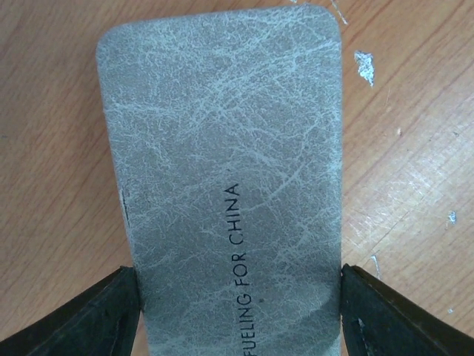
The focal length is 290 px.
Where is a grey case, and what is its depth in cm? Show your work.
Position in the image: (223, 100)
Edges: (118, 184), (340, 179)
Span in the image = √((340 - 118)² + (184 - 179)²) = 222 px
Real span ≈ 6.3 cm
Distance = focal length · real span / span in the image = 290 · 6.3 / 222 = 8.2 cm
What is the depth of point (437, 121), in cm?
10.8
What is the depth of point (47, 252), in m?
0.128
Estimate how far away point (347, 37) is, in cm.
10.3
